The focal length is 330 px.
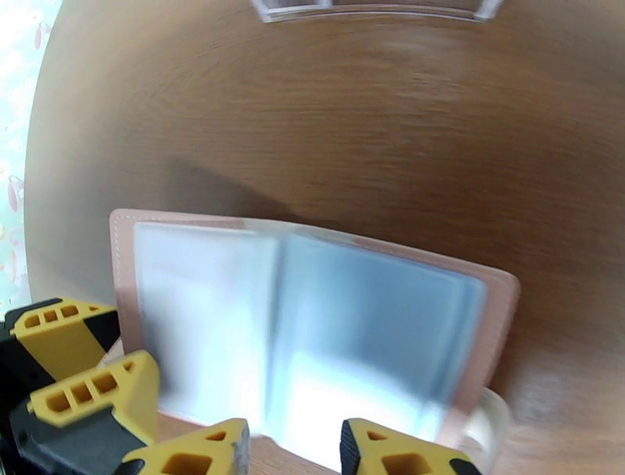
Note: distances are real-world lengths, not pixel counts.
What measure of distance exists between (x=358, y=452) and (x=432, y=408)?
4.8 centimetres

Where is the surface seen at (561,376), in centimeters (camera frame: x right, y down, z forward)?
(9.1, 4.3, 8.3)

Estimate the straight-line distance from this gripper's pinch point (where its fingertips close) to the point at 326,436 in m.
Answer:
0.049

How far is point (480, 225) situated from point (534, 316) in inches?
1.44

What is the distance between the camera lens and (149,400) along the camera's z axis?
0.115 metres

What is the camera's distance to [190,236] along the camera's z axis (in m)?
0.118

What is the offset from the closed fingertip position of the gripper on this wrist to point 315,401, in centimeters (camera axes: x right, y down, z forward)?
(0.1, 1.1, 3.7)

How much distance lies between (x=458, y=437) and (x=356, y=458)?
58 mm

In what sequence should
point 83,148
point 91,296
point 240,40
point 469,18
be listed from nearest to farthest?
point 469,18 < point 240,40 < point 83,148 < point 91,296

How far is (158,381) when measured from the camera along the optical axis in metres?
0.129

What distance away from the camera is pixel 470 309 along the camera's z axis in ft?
0.310

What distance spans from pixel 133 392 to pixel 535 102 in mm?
174

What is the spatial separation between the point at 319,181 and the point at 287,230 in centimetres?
2.1

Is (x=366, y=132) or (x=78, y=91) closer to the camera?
(x=366, y=132)

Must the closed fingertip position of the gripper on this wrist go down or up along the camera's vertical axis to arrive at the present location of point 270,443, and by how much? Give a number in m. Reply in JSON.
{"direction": "down", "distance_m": 0.051}

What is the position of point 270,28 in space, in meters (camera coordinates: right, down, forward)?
(-0.016, -0.100, 0.116)

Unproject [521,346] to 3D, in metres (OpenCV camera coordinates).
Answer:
(0.073, 0.030, 0.091)

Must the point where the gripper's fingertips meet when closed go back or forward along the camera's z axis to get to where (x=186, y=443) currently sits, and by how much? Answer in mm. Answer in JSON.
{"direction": "back", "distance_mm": 22}

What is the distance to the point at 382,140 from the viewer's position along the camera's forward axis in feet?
0.342

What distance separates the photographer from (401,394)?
0.110 meters

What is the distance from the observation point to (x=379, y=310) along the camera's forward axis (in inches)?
4.28

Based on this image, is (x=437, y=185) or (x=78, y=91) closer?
(x=437, y=185)

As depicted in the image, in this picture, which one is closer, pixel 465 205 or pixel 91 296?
pixel 465 205

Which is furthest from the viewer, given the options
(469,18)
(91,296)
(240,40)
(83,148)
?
(91,296)

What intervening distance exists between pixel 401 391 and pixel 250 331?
6.3 cm

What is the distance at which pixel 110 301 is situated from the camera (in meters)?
0.213

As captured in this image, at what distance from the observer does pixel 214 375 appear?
135 mm
